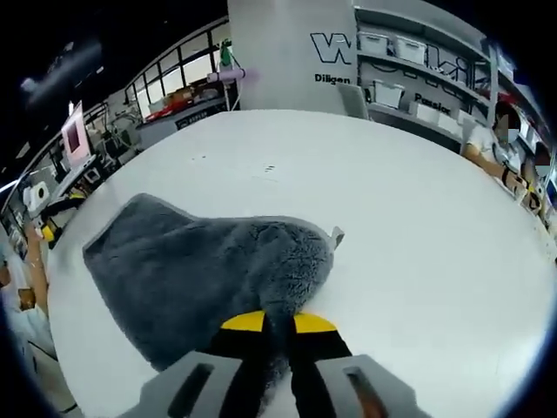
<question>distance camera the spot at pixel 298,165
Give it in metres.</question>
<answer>0.305 metres</answer>
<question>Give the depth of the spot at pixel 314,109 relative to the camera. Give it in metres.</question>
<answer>2.002 metres</answer>
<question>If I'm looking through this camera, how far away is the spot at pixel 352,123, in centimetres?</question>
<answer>50.4 centimetres</answer>
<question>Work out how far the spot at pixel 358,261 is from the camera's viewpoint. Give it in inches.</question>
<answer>6.5 inches</answer>
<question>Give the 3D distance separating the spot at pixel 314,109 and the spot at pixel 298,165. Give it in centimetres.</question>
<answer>222.7 centimetres</answer>
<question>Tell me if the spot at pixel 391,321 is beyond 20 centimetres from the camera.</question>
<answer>no</answer>
